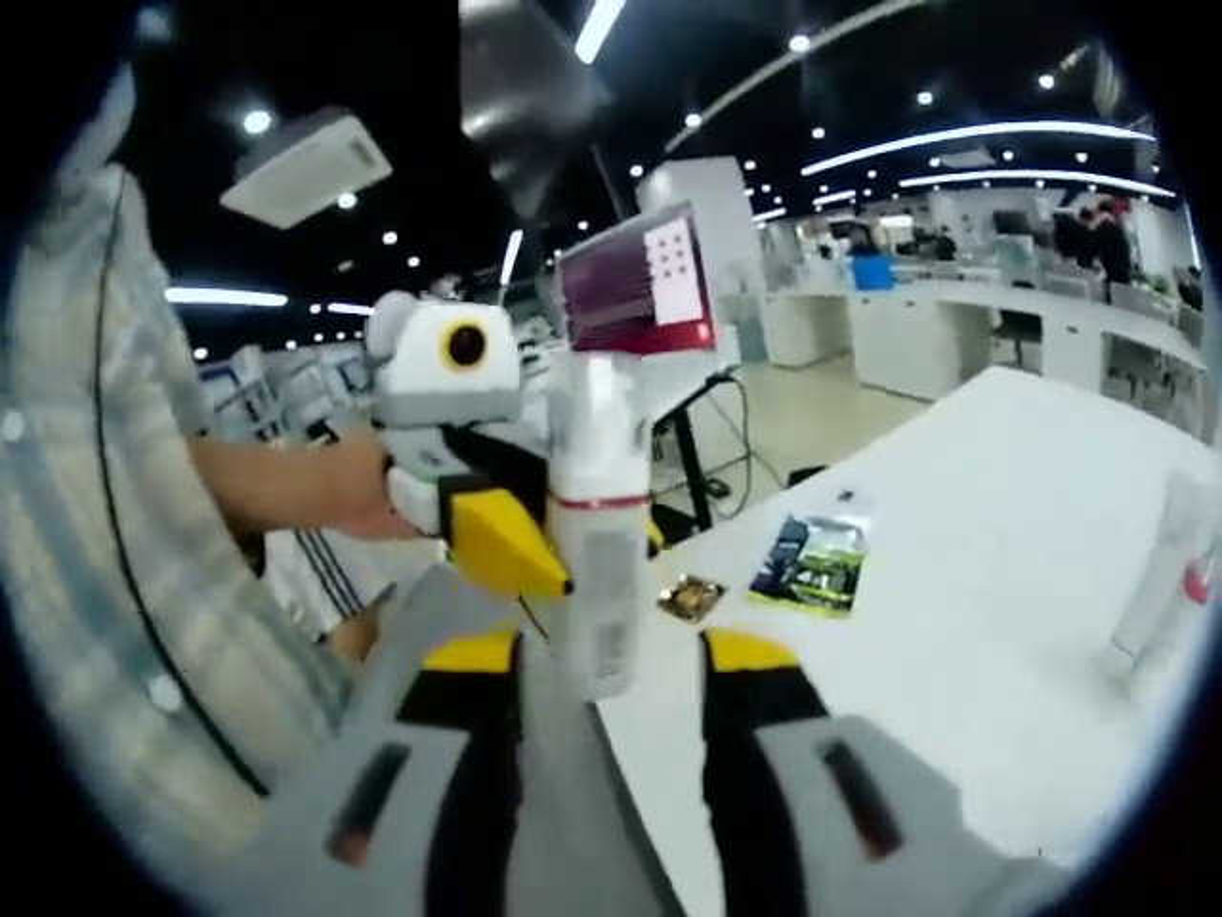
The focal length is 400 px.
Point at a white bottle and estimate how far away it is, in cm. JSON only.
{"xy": [600, 463], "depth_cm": 10.7}
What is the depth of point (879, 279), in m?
2.240
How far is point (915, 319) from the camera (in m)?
1.905
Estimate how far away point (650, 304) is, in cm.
57.2
